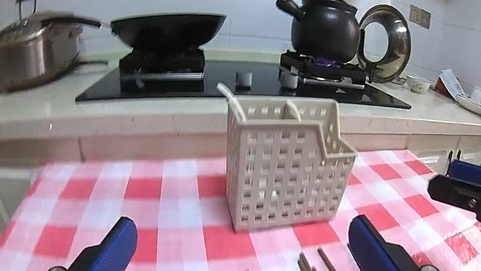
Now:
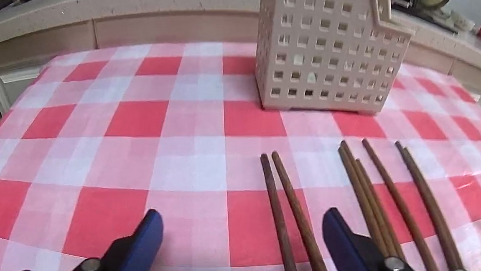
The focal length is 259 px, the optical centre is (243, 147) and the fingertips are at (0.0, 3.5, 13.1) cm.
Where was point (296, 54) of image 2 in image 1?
[259, 192]
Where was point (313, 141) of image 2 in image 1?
[277, 256]
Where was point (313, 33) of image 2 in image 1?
[271, 174]
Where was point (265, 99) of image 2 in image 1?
[237, 225]
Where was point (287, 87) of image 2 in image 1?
[253, 215]
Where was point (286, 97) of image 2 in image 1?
[253, 223]
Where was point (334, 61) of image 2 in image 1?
[290, 191]
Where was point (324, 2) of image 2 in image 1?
[279, 150]
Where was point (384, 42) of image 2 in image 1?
[331, 168]
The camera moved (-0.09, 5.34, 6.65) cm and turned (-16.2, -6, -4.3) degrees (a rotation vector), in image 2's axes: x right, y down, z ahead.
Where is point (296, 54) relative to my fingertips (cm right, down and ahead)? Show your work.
Match in image 1: (259, 192)
Lens distortion: too large to triangulate
Depth by eye ≈ 21.4 cm
Right of the camera ≈ 4.7 cm
Down from the camera ≈ -8.1 cm
Offset = (right, down, depth) − fingertips = (4.7, -8.1, 21.4) − (0.0, 3.5, 13.1) = (4.7, -11.6, 8.3) cm
Between the fingers? no
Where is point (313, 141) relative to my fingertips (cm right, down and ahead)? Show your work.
Match in image 1: (277, 256)
Lens distortion: too large to triangulate
Depth by eye ≈ 22.8 cm
Right of the camera = (x − centre x) × depth ÷ focal length = (313 − 243) × 22.8 ÷ 259 = 6.2 cm
Down from the camera = (y − centre y) × depth ÷ focal length = (141 − 147) × 22.8 ÷ 259 = -0.5 cm
Offset = (right, down, depth) − fingertips = (6.2, -0.5, 22.8) − (0.0, 3.5, 13.1) = (6.2, -4.0, 9.7) cm
Between the fingers? no
